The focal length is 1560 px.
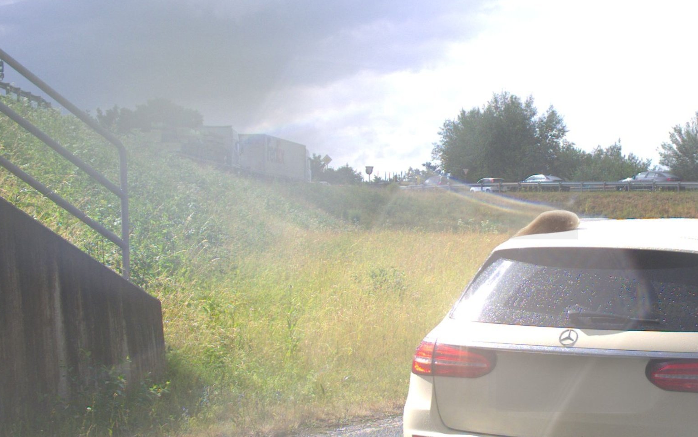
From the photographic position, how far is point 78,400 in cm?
1183

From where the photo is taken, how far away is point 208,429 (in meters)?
11.0

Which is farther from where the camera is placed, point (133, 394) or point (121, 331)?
point (121, 331)

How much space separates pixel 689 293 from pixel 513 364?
0.80m

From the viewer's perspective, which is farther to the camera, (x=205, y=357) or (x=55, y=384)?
(x=205, y=357)

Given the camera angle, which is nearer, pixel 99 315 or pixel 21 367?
pixel 21 367

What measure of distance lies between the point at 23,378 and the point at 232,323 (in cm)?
506

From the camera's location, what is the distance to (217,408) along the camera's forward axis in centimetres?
1182

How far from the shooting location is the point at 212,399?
40.7ft

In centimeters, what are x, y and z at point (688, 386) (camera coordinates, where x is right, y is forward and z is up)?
(133, 606, -65)

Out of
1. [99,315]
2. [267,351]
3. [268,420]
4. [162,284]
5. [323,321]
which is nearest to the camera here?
[268,420]

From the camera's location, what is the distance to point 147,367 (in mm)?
12526

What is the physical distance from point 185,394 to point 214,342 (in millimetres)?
2128

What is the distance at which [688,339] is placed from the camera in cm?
604

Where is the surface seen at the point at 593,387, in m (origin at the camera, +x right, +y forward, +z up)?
(0.99, 6.29, -0.68)

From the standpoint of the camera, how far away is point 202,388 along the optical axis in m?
12.8

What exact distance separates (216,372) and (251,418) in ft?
8.00

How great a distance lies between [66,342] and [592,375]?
249 inches

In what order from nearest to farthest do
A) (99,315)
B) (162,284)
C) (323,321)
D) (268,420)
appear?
(268,420) < (99,315) < (162,284) < (323,321)

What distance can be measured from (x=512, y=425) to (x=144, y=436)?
481 cm

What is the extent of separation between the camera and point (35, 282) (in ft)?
38.3

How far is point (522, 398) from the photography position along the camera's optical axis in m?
6.43

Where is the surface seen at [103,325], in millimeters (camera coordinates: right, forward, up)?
(-1924, 12215, -830)
